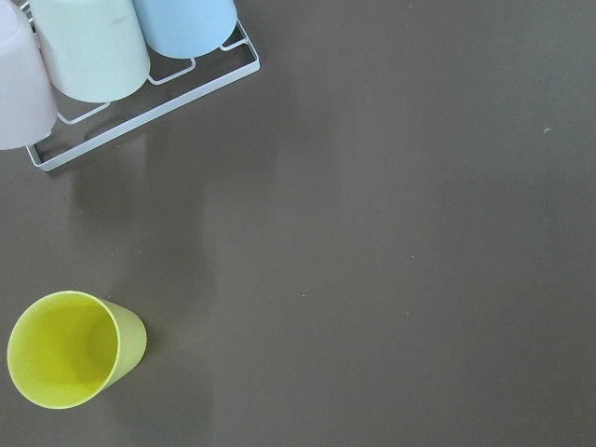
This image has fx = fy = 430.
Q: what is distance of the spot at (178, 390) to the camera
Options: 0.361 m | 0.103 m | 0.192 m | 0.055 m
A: 0.361 m
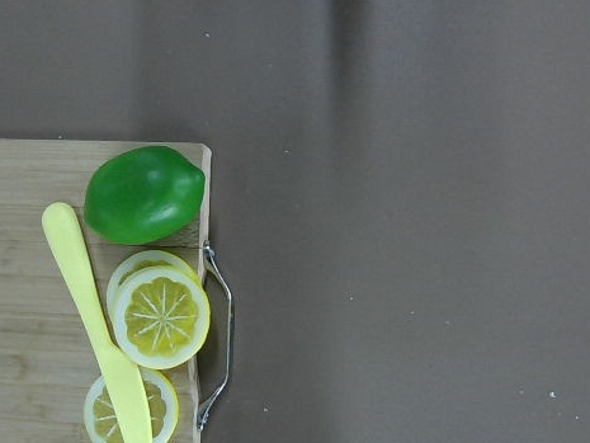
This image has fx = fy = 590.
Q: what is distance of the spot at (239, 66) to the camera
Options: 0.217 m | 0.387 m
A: 0.387 m
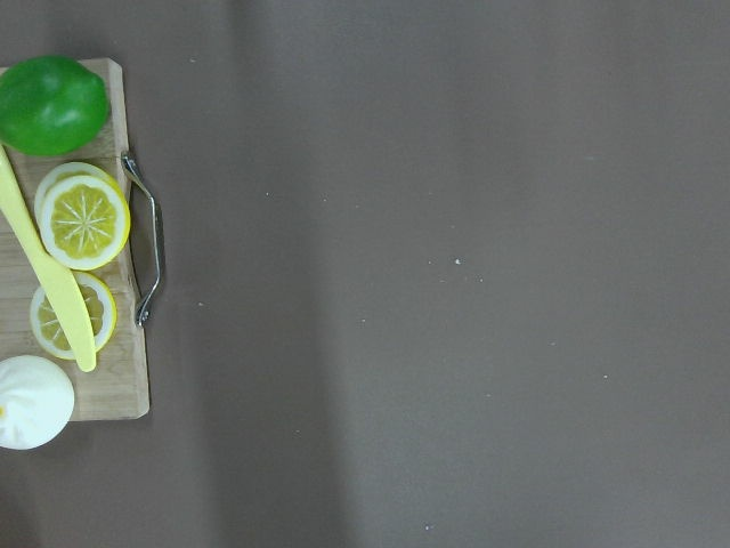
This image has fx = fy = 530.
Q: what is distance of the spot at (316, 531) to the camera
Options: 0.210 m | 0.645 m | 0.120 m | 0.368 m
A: 0.368 m
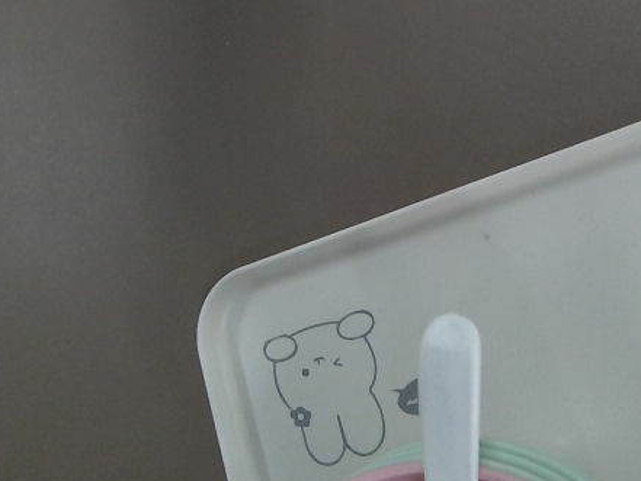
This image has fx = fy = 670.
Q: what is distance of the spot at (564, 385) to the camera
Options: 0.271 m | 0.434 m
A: 0.271 m
